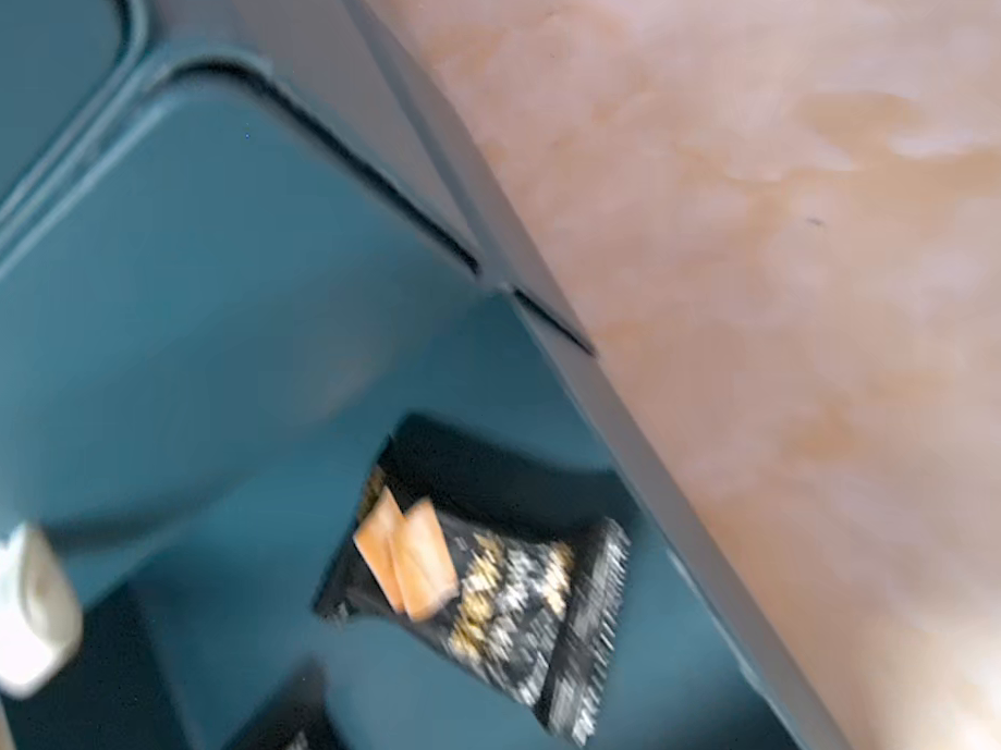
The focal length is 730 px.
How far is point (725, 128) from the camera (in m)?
0.195
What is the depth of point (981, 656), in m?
0.159
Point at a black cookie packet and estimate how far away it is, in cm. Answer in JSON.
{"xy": [537, 537], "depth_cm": 18.4}
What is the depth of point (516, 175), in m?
0.222
